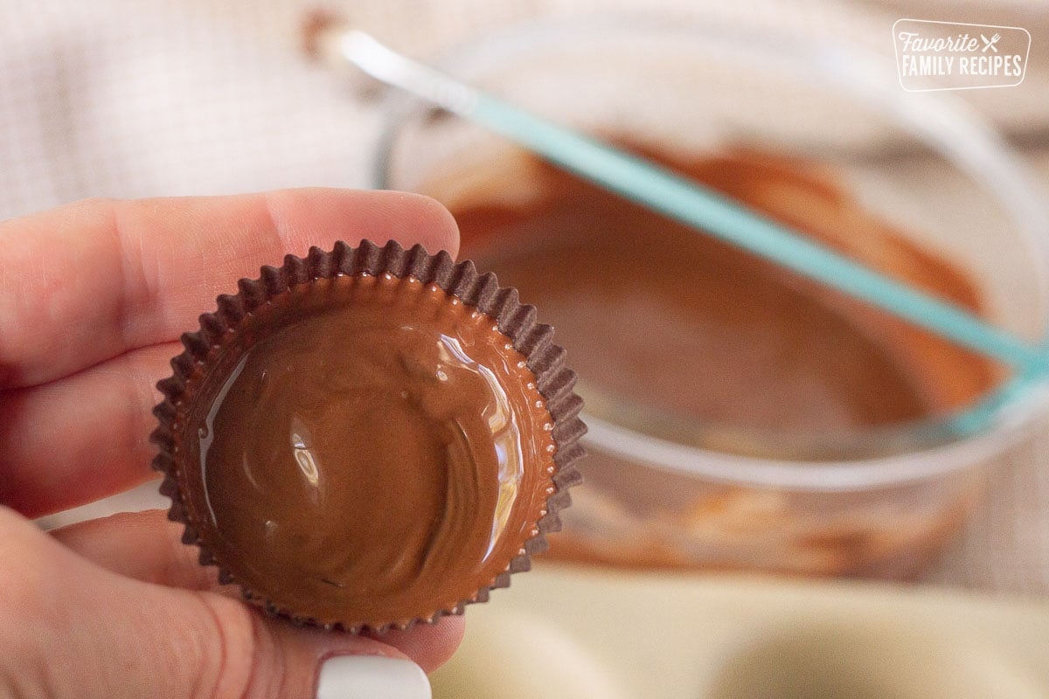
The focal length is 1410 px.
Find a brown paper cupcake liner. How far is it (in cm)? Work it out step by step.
Location: (395, 266)
Endpoints: (159, 385), (572, 389)
Size in the image = √((572 − 159)² + (389 − 385)²) = 413 px
True size ≈ 4.3 cm
Distance from the camera = focal length × true size ÷ size in the image = 1410 × 4.3 ÷ 413 = 14.7 cm
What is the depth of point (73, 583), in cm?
12.5
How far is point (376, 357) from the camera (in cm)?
14.8
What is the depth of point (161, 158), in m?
0.216
